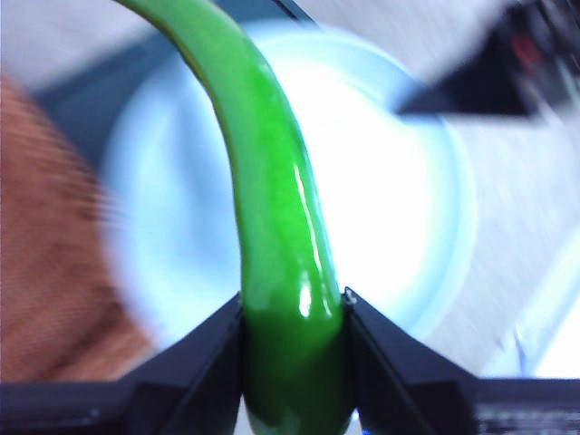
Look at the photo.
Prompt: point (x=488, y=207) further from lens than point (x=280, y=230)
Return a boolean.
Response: true

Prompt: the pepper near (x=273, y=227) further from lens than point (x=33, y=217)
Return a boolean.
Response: false

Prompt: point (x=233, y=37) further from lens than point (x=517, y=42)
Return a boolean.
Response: false

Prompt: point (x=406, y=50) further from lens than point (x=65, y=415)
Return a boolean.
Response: true

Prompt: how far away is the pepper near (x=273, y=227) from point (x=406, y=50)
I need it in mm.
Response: 413

